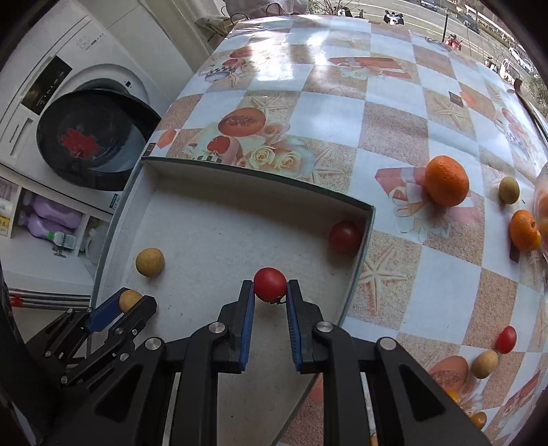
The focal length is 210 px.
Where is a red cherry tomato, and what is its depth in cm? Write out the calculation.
Position in the image: (269, 282)
Edges: (269, 267), (269, 302)
Span in the image = 302 − 267 = 35 px
Real span ≈ 2.0 cm
Distance = focal length × real span ÷ span in the image = 210 × 2.0 ÷ 35 = 12.0 cm
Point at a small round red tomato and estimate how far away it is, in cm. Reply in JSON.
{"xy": [345, 236], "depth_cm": 12.2}
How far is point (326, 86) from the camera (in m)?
0.17
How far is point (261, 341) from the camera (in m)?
0.14
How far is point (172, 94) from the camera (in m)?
0.83
